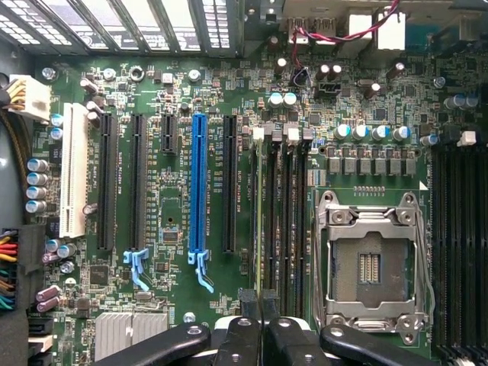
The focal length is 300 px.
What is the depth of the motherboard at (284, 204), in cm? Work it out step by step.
True size ≈ 27.0 cm
Edges: (28, 210), (431, 202)
Apparent size = sqrt((431 - 28)^2 + (210 - 202)^2) = 403 px
Distance = focal length * true size / apparent size = 300 * 27.0 / 403 = 20.1 cm
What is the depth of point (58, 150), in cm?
20.0
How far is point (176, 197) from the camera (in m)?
0.203
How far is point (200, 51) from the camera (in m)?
0.200
